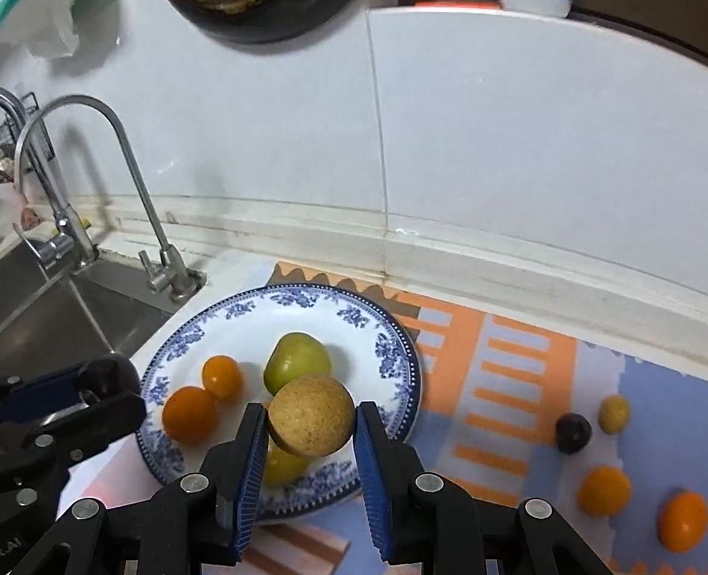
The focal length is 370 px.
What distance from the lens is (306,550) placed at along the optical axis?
0.568ft

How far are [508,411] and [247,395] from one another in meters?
0.193

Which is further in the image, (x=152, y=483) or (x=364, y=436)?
(x=152, y=483)

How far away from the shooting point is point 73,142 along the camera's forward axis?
0.483 m

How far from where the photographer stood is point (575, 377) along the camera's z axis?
0.825 ft

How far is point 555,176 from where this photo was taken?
252 mm

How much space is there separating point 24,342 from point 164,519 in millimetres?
525

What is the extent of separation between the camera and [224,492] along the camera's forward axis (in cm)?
6.7

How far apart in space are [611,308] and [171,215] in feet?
1.741

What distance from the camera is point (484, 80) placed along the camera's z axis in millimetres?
233

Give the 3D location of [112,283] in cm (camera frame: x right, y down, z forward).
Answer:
(-33.8, -1.1, 44.5)

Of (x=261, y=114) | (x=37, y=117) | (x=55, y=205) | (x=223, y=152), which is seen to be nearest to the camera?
(x=37, y=117)

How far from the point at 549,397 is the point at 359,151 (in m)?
0.256

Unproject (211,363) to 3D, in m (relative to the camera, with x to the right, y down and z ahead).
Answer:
(-0.103, 0.055, 0.252)

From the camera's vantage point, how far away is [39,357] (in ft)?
1.104

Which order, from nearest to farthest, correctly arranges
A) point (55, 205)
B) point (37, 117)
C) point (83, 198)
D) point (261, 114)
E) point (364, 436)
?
point (364, 436)
point (37, 117)
point (261, 114)
point (55, 205)
point (83, 198)

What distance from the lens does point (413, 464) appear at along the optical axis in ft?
0.272

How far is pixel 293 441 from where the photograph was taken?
105mm

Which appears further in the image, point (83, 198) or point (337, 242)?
point (83, 198)

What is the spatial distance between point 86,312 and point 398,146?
1.424ft

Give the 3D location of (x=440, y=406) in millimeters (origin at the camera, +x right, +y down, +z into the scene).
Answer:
(63, 82, 249)

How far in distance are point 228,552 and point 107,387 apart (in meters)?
0.106

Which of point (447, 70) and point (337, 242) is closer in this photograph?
point (447, 70)
